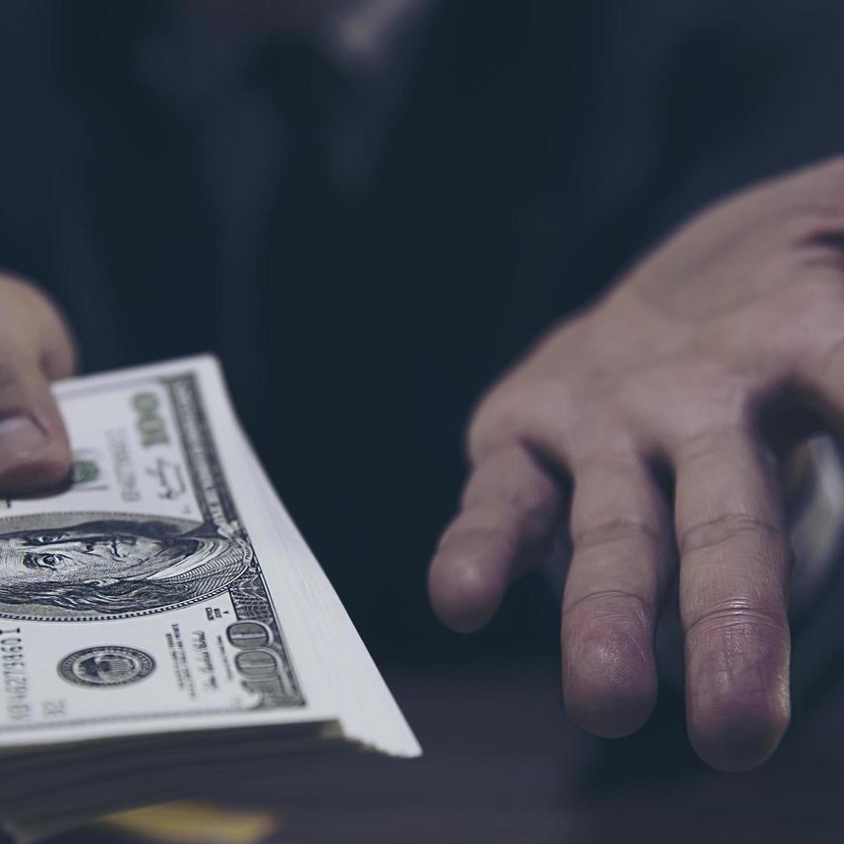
The camera depth at the yellow paper on table at (x=197, y=824) is 13.3 inches.
